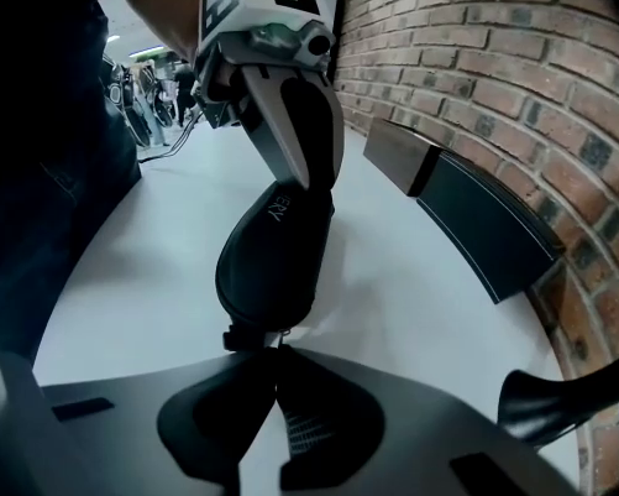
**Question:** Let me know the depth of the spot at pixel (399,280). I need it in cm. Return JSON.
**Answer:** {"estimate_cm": 18.3}

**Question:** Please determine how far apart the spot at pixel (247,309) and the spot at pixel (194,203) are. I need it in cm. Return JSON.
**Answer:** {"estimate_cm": 19.5}

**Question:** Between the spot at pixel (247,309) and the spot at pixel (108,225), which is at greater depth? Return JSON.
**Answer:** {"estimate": "spot at pixel (108,225)"}

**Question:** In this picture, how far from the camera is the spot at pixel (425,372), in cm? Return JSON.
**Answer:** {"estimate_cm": 12.0}

